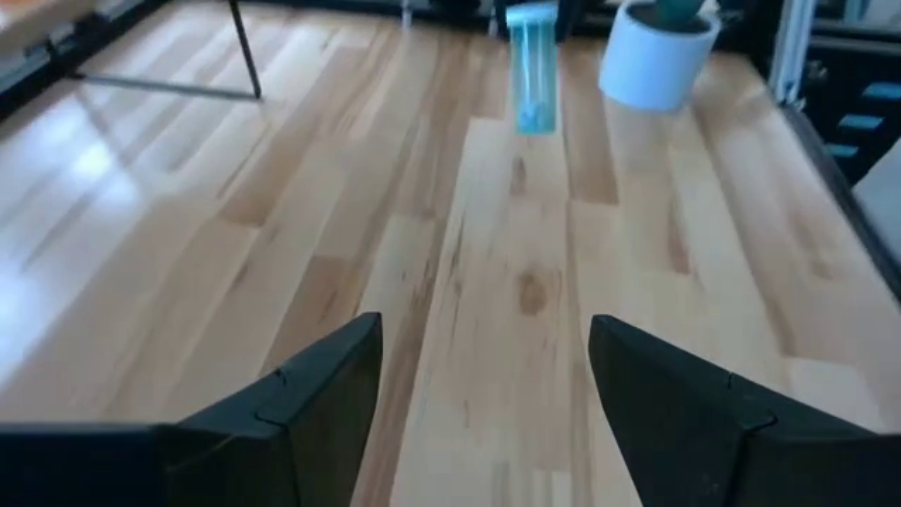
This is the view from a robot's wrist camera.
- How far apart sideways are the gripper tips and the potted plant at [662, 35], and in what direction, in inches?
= right by 7.0
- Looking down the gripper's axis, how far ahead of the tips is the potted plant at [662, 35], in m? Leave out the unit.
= 0.357
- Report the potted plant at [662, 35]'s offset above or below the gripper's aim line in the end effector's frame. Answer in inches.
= up by 4.1
